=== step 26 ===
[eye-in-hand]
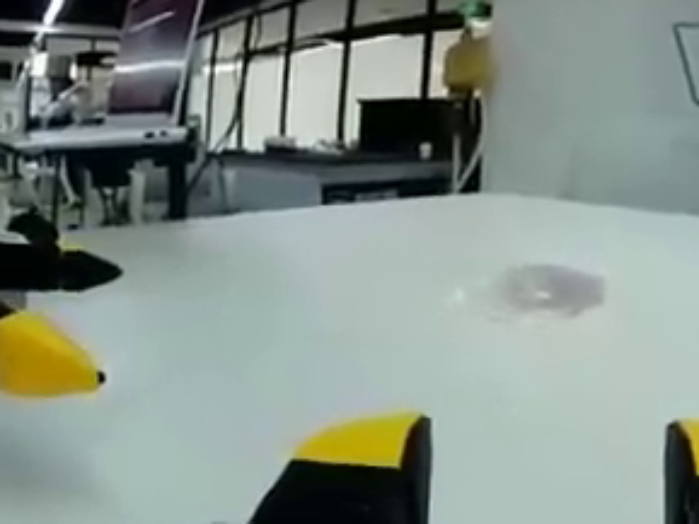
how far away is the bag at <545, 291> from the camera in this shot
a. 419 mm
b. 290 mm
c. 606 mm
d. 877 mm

a. 419 mm

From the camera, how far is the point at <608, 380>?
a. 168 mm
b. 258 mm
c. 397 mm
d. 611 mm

b. 258 mm

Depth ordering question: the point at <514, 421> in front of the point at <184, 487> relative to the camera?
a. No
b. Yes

a. No

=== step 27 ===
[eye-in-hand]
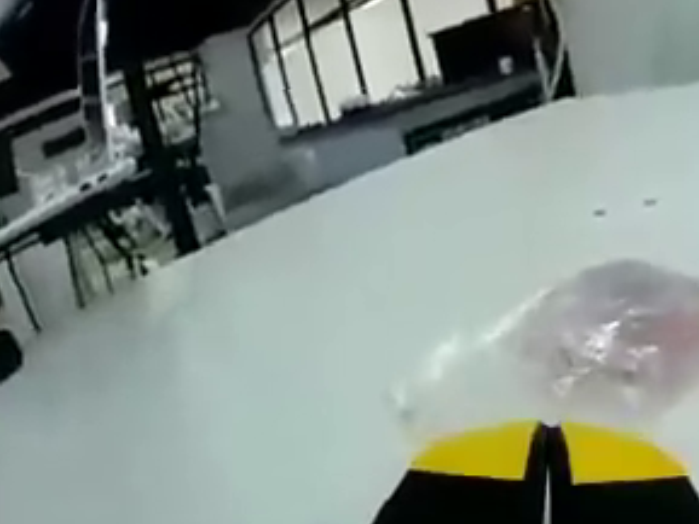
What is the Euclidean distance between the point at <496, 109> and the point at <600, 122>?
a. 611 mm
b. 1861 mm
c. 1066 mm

b. 1861 mm

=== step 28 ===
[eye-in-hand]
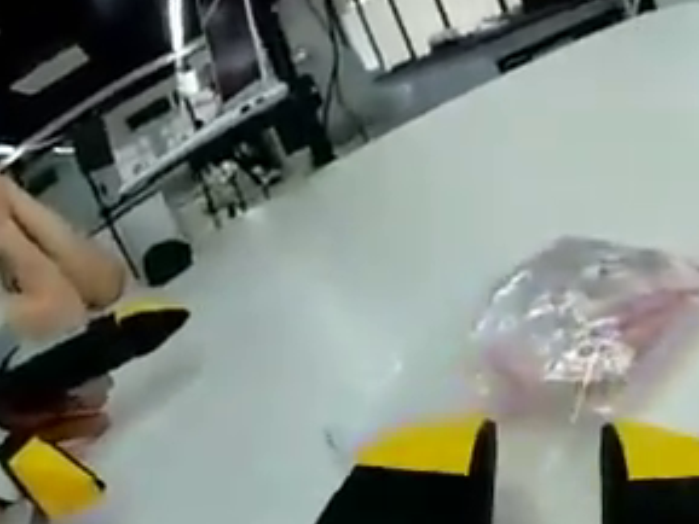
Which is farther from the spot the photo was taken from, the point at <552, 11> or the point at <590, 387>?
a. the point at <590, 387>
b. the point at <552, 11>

b. the point at <552, 11>

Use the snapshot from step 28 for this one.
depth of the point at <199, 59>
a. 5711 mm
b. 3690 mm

a. 5711 mm

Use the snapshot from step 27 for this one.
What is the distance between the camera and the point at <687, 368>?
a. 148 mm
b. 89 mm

a. 148 mm

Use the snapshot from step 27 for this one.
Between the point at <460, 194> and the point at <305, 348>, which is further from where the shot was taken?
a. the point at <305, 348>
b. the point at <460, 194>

b. the point at <460, 194>

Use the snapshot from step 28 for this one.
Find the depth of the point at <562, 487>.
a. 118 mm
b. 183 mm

a. 118 mm

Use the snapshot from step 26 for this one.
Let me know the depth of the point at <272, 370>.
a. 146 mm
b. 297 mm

b. 297 mm

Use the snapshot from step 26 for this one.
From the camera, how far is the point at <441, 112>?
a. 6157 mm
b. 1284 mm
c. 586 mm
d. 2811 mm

d. 2811 mm

